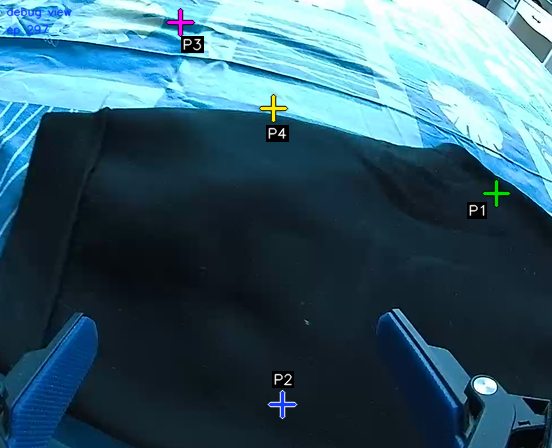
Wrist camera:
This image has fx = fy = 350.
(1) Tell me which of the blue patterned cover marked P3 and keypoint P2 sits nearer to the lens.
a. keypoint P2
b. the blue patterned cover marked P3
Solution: a
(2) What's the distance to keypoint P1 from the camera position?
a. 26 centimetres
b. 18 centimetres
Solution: a
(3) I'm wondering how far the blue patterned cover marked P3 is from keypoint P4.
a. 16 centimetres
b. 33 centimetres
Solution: a
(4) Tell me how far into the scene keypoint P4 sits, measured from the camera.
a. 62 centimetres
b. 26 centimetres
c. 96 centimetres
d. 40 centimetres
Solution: b
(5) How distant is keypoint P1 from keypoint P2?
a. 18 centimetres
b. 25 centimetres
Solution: b
